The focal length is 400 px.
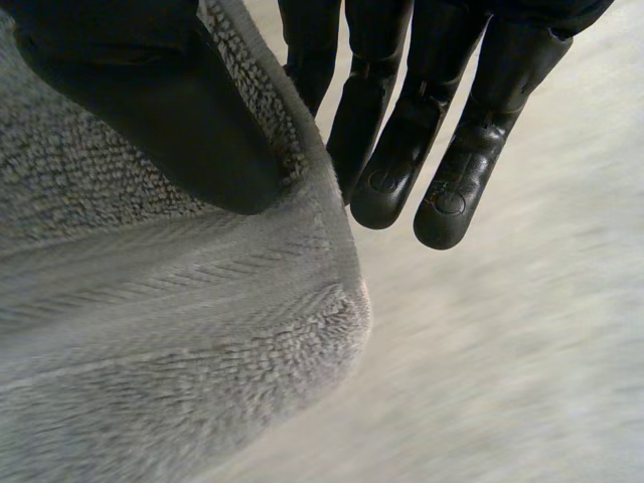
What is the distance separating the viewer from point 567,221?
0.59 metres

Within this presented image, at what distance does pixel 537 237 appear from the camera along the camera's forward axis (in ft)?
1.91

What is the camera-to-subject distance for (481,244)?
1.879 feet

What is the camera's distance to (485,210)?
22.64 inches

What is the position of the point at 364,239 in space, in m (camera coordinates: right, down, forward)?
(0.065, 0.002, 0.557)

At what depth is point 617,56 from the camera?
604 mm

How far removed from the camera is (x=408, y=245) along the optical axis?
56.3 cm

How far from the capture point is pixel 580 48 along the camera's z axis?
594 mm

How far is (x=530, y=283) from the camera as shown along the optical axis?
579mm

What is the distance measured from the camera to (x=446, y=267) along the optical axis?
1.858ft
